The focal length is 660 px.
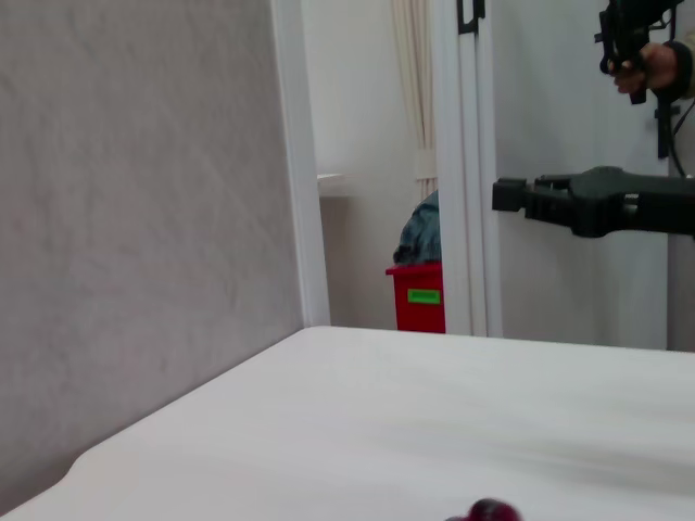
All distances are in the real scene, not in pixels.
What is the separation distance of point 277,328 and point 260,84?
1.218ft

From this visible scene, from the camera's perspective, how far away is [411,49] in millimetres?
2376

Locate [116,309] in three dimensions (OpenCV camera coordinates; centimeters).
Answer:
(-24.5, 5.1, 73.0)

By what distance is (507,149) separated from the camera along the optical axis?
1361 mm

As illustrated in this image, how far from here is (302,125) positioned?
1077 millimetres

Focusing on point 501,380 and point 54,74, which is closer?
point 54,74

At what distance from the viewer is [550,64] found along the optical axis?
5.029 ft

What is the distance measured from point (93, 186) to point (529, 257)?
1.008 metres

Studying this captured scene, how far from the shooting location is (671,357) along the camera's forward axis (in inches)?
30.16

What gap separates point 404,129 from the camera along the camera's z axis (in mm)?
2472

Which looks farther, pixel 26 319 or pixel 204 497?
pixel 26 319

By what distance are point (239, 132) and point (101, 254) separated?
1.014 ft

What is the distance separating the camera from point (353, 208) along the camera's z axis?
263.1 centimetres

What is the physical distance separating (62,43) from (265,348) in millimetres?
501

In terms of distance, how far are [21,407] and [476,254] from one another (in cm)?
97.3

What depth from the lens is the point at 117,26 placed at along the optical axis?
73.5 cm

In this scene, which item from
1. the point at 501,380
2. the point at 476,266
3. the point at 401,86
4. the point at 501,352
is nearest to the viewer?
the point at 501,380

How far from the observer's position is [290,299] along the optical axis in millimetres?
1067

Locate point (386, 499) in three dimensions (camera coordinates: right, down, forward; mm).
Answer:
(35, 181, 510)

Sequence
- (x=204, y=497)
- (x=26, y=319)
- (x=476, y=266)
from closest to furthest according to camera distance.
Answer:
1. (x=204, y=497)
2. (x=26, y=319)
3. (x=476, y=266)

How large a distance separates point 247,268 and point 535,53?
35.29 inches

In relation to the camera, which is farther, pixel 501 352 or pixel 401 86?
pixel 401 86

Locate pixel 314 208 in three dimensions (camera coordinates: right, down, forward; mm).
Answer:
(-44, -92, 1113)
